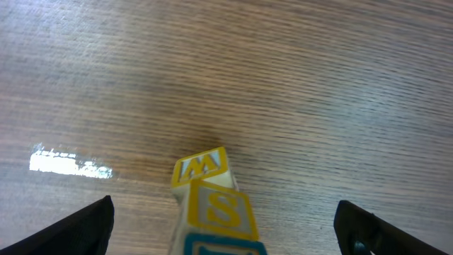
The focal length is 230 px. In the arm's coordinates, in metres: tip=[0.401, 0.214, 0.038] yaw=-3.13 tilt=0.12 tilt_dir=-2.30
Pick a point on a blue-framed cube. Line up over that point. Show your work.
Blue-framed cube: at (202, 244)
Where the gripper would land: (223, 211)
Error right in the picture ≈ -0.008 m
Error up in the picture ≈ 0.003 m
Picture right, in the arm's axes = (cos(yaw), sin(yaw)) = (cos(-3.13), sin(-3.13)) = (-1.000, -0.012)
Picture up, in the arm's axes = (-sin(yaw), cos(yaw)) = (0.012, -1.000)
Move = error right × picture right + error up × picture up = -0.008 × (-1.000, -0.012) + 0.003 × (0.012, -1.000) = (0.008, -0.003) m
Target = tip + move = (0.401, 0.214) + (0.008, -0.003) = (0.409, 0.211) m
Distance to move = √(0.008² + (-0.003)²) = 0.009 m
Lined up before moving (within 0.02 m)? 0.009 < 0.02, so yes
